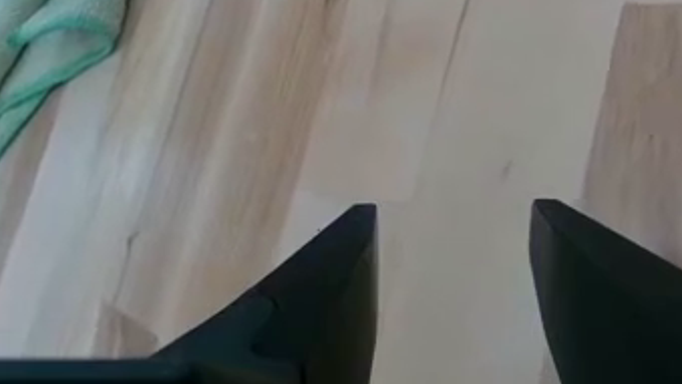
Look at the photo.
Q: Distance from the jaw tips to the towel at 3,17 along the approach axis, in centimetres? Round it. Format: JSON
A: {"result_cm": 22}
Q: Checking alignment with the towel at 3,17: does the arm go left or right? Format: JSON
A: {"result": "left"}
